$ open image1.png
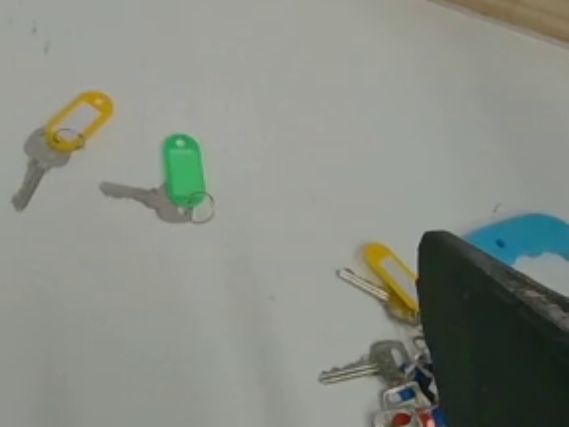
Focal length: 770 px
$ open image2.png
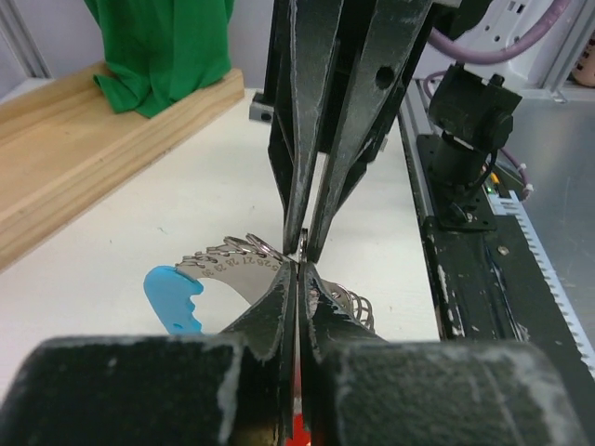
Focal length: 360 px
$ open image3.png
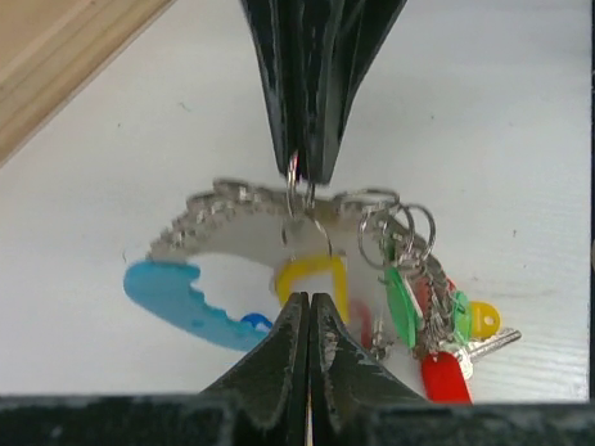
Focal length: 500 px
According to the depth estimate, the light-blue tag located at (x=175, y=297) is 20 centimeters from the camera.
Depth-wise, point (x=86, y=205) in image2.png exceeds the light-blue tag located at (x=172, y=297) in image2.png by 22 centimeters.
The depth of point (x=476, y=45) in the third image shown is 38 centimeters.
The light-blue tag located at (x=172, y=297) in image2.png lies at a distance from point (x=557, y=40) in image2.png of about 77 centimeters.
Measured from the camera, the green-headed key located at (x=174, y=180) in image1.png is 43 centimeters away.
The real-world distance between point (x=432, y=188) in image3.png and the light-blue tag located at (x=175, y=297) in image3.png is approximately 20 centimeters.
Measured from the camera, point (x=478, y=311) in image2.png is 36 centimeters away.
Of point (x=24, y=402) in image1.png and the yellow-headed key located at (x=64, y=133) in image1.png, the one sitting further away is the yellow-headed key located at (x=64, y=133) in image1.png.
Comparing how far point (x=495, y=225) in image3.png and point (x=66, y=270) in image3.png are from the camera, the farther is point (x=66, y=270) in image3.png.
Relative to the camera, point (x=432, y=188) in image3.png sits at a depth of 33 centimeters.
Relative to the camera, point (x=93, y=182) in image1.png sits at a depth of 42 centimeters.
